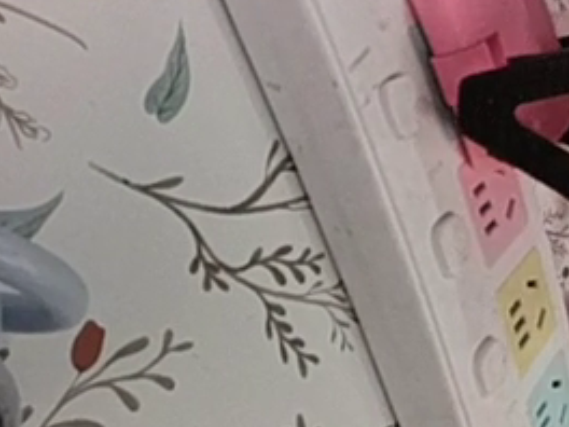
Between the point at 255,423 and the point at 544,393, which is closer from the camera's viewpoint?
the point at 255,423

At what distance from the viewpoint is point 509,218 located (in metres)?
0.227

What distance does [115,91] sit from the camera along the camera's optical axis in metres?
0.167

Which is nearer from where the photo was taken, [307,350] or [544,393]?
[307,350]

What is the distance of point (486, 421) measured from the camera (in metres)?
0.213

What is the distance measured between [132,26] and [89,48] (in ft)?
0.046

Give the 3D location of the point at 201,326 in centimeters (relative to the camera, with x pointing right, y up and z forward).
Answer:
(-2.0, -2.8, 17.9)

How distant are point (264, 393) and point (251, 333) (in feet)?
0.056

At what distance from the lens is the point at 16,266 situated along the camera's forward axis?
9.7 cm

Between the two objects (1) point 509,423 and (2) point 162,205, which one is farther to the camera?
(1) point 509,423

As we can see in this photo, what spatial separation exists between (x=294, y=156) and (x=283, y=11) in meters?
0.041

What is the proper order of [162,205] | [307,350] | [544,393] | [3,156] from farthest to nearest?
[544,393] > [307,350] > [162,205] > [3,156]

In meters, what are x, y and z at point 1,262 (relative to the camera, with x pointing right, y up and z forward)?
(-0.039, -0.006, 0.095)

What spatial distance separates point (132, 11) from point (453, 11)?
0.084 m

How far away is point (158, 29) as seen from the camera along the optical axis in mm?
177

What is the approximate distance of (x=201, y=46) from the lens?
186 mm

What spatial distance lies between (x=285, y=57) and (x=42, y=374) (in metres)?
0.097

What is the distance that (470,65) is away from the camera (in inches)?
7.77

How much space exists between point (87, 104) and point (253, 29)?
0.050 meters

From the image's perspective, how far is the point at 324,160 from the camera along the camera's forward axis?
0.192 metres

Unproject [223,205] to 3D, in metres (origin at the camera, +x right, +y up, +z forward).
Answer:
(-0.016, 0.002, 0.186)

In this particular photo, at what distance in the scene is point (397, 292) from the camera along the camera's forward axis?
0.200m

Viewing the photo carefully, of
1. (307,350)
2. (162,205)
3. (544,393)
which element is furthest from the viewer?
(544,393)
